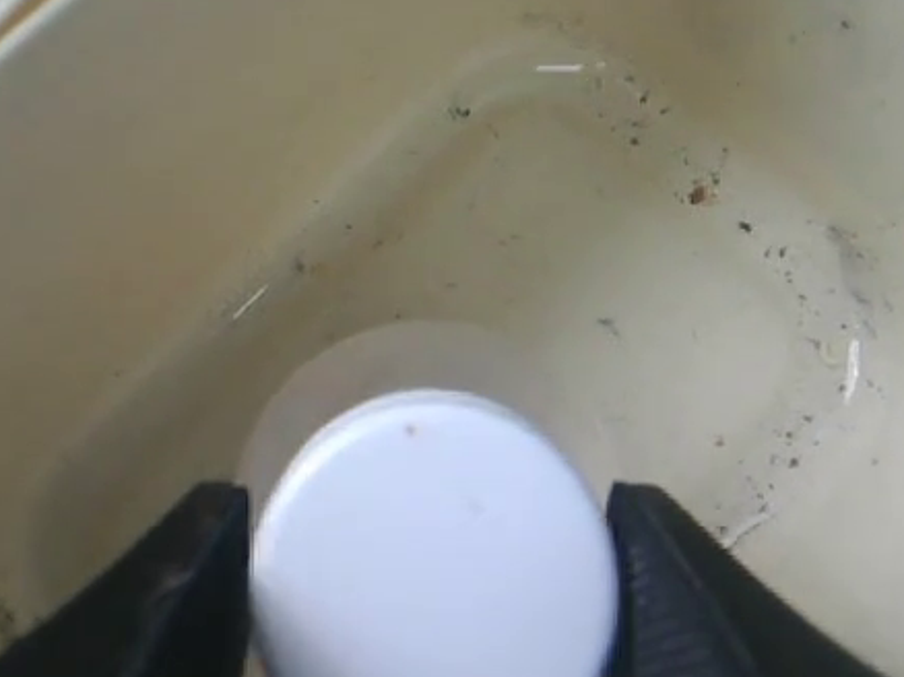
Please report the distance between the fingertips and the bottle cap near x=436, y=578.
1.8 cm
